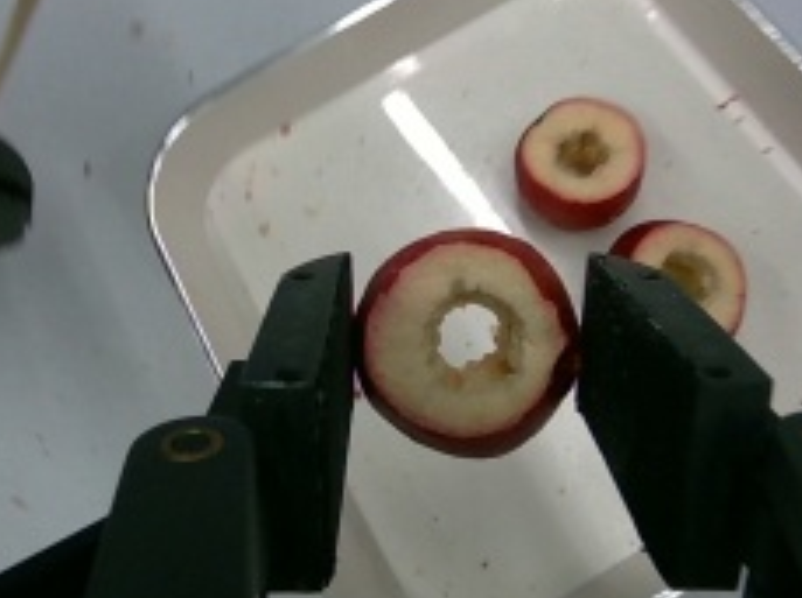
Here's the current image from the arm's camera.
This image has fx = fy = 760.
From where the camera stands, is the fruit slice at pixel 471,403 or the tray at pixel 341,155 closer?
Closer: the fruit slice
How wide is the fruit slice at pixel 471,403 from the gripper's point of view?
Probably around 24 mm.
How far apart are the tray at pixel 341,155 and the fruit slice at pixel 471,403 in real space, point to point?
The distance is about 127 mm.
